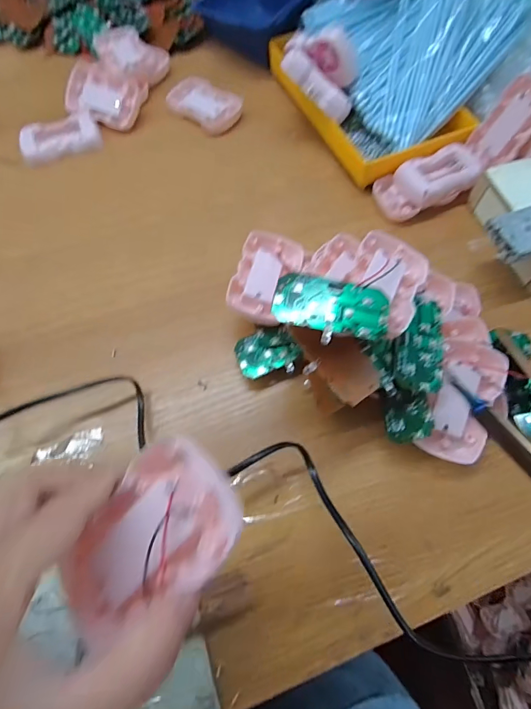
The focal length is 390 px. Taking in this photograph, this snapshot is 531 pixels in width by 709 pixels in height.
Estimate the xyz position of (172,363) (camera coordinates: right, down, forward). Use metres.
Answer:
(-0.080, 0.006, 0.352)

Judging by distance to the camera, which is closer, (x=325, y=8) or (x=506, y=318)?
(x=506, y=318)

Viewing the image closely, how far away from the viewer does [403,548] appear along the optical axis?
288mm

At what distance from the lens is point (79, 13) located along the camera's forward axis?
0.53m

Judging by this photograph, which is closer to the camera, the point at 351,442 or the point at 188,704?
the point at 188,704

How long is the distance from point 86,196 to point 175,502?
15.61 inches

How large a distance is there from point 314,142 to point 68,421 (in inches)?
15.47

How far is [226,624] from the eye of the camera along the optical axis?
276mm

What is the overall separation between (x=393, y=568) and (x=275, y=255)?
0.876 feet

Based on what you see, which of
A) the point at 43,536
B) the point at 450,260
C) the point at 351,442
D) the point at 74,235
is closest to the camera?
the point at 43,536

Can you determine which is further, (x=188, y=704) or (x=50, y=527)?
(x=188, y=704)

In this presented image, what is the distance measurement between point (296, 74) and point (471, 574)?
474mm

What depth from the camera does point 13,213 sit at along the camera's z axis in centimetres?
43.3

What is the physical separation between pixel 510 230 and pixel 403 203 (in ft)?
0.37

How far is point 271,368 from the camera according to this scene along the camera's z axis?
32.5cm

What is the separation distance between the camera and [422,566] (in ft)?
0.93

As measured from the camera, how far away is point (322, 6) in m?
0.44

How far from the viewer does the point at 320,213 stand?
1.319ft

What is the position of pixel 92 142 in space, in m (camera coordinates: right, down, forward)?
(-0.198, -0.249, 0.457)

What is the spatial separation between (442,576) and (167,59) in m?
0.65

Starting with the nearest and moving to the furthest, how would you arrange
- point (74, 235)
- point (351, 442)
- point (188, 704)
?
point (188, 704) < point (351, 442) < point (74, 235)

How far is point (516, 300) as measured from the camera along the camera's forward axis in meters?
0.36

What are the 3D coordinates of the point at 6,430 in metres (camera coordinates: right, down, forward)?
(-0.207, 0.059, 0.334)
